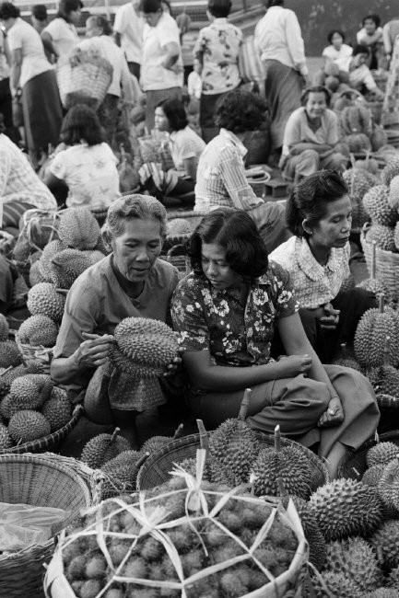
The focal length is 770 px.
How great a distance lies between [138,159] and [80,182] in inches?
74.5

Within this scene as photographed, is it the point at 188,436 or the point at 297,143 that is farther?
the point at 297,143

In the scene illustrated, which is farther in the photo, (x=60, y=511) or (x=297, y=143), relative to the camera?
(x=297, y=143)

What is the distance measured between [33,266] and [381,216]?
206 centimetres

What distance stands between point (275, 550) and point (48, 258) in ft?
9.11

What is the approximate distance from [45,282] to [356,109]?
5.00 m

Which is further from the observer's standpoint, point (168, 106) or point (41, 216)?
point (168, 106)

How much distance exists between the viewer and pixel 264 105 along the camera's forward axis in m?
5.16

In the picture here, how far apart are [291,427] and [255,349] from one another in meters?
0.35

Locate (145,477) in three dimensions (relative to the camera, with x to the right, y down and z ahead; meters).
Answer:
(-0.19, 0.62, 2.69)

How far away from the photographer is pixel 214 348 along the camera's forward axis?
317 centimetres

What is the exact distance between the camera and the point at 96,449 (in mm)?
3010

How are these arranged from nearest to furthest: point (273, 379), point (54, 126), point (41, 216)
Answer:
1. point (273, 379)
2. point (41, 216)
3. point (54, 126)

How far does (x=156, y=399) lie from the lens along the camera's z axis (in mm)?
3252

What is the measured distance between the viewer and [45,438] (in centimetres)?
322

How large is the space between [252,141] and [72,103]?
6.51 feet

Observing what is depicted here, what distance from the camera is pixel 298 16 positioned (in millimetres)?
13273

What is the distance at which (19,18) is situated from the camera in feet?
28.1

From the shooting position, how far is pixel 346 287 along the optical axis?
4.20 m

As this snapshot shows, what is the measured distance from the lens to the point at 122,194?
6.04 metres

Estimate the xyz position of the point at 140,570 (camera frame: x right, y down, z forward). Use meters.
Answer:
(-0.13, 0.58, 1.65)

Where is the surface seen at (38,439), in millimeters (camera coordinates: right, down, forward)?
(-680, 593, 3240)

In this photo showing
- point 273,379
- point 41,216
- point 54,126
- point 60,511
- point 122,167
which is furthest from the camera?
point 54,126
